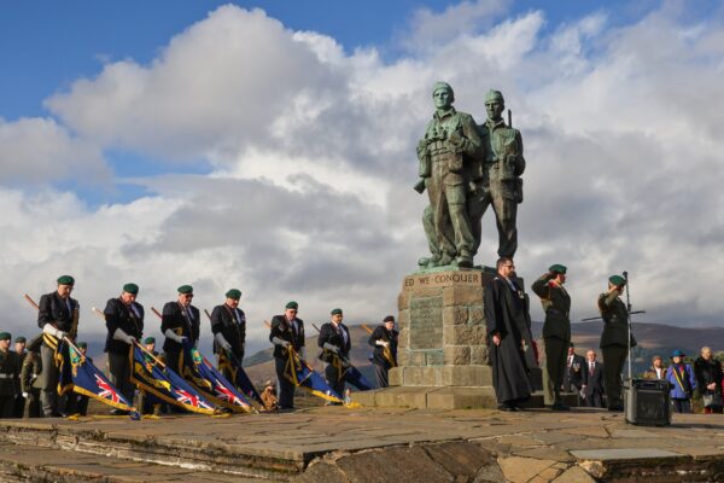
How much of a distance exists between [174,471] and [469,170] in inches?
301

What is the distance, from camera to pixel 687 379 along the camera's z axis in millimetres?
15453

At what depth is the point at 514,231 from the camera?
12.7 meters

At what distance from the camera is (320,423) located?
843 centimetres

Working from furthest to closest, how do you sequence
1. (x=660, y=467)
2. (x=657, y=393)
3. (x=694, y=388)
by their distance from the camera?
1. (x=694, y=388)
2. (x=657, y=393)
3. (x=660, y=467)

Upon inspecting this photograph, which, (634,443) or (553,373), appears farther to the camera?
(553,373)

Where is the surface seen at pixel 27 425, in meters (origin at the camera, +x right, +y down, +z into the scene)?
(-3.80, 2.09, 8.97)

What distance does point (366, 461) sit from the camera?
5.41 meters

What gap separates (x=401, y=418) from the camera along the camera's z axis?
9.16 meters

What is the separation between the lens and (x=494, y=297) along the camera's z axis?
955 cm

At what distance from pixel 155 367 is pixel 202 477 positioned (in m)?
5.31

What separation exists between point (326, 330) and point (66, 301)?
5328 mm

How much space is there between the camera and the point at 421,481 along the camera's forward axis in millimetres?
5309

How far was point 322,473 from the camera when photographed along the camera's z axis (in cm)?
514

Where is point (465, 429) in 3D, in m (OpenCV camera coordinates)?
(0.95, 1.74, 7.32)

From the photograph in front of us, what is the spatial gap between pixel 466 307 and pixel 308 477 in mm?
6770

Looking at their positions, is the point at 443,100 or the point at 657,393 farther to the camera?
the point at 443,100

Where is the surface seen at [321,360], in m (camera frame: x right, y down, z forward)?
(-0.76, 2.22, 14.77)

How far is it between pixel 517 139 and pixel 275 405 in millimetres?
6085

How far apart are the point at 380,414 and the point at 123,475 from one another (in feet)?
14.7

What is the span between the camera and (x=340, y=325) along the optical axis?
15.3m

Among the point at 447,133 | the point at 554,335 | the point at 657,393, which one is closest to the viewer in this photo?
the point at 657,393
